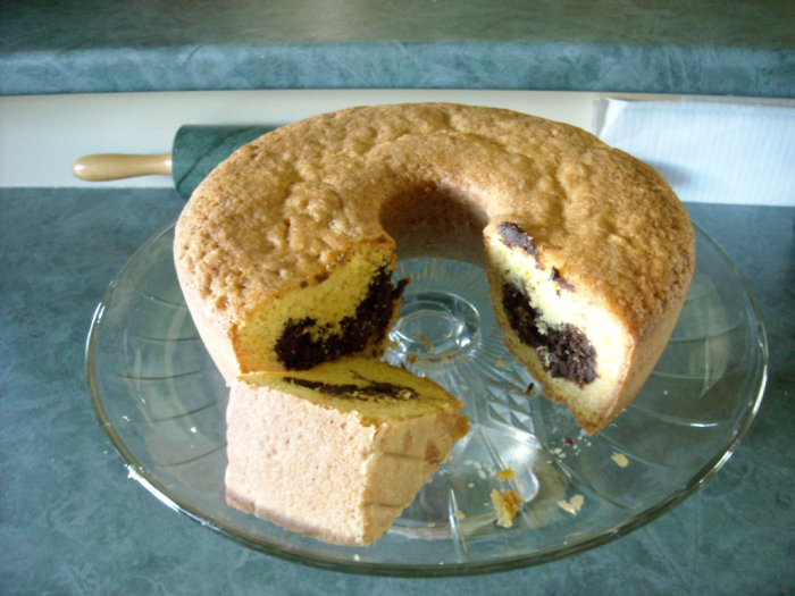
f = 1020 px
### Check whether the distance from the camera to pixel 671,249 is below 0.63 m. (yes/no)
yes

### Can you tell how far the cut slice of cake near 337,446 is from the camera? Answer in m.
approx. 0.416 m

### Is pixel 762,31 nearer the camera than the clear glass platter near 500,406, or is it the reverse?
the clear glass platter near 500,406

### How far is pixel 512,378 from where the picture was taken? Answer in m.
approx. 0.528 m

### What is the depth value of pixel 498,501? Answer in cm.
approx. 45.3 cm

